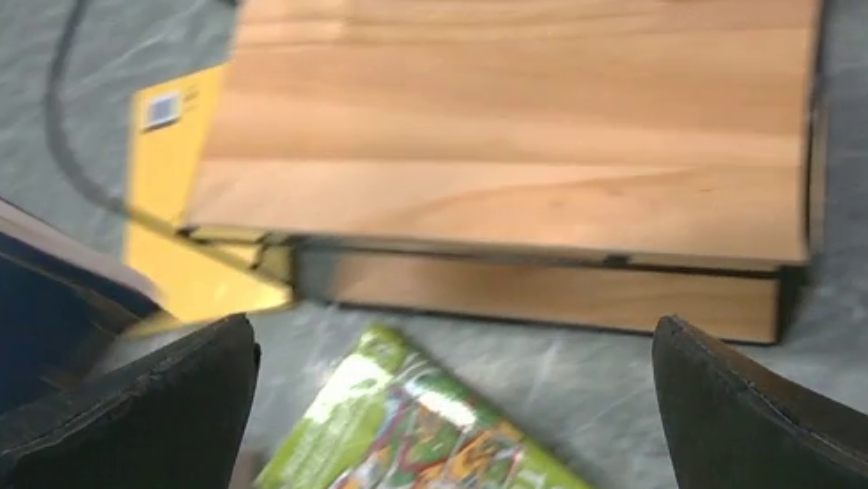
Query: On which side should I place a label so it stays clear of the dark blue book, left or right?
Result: Right.
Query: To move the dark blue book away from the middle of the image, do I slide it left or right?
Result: Left.
